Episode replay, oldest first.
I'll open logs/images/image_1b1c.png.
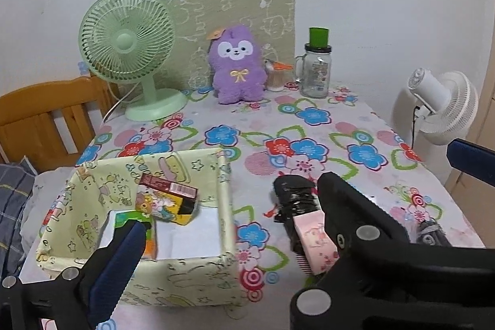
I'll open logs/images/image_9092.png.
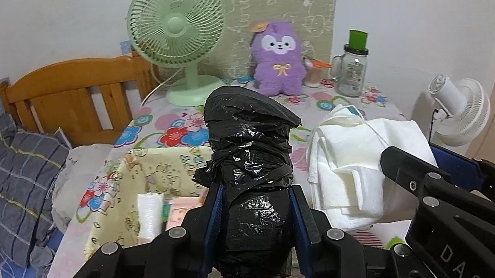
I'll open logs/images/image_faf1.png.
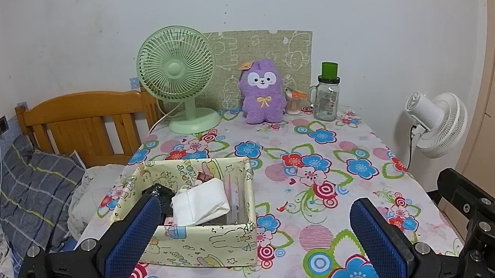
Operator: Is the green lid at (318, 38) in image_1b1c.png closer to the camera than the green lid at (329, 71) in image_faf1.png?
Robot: Yes.
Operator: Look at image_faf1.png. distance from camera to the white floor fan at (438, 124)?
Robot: 68.8 cm.
